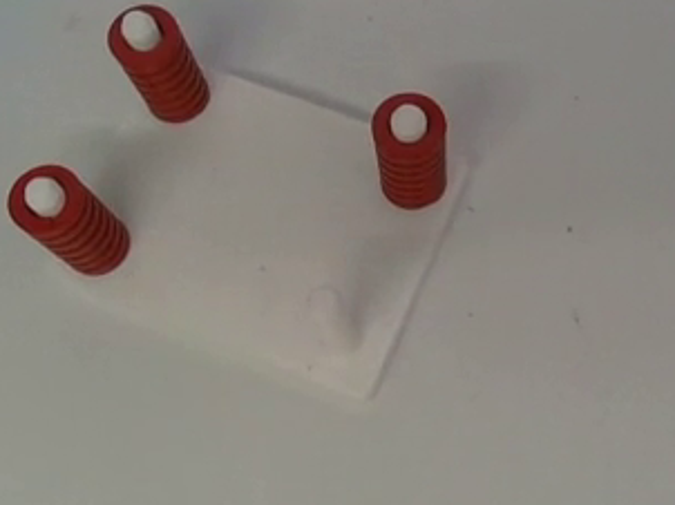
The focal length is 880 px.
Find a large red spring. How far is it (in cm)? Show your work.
Position in the image: (410, 121)
Edges: (376, 151), (445, 151)
Size in the image = 445 - 376 = 69 px
Real size ≈ 2.8 cm
Depth = focal length · real size / size in the image = 880 · 2.8 / 69 = 35.7 cm
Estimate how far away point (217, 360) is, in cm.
39.1
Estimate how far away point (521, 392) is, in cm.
38.5
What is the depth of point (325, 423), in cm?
38.2
